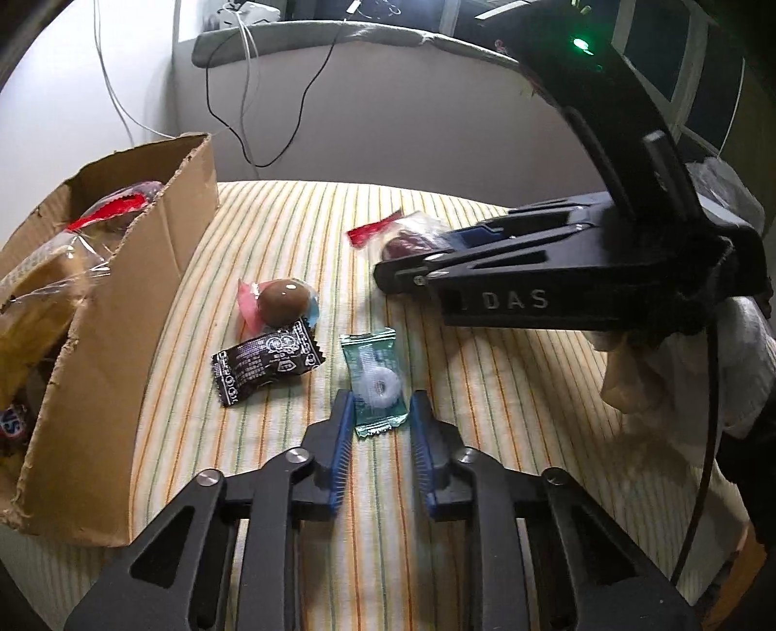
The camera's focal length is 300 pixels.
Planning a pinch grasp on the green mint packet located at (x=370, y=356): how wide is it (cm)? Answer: 2.1 centimeters or so.
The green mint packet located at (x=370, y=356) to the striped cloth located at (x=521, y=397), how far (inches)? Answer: 3.3 inches
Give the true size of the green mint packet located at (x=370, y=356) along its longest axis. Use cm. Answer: 4.2 centimeters, roughly.
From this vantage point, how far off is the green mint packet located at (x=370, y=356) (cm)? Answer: Approximately 12.7 centimeters.
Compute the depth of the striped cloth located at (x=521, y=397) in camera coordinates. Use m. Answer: Around 0.141 meters.
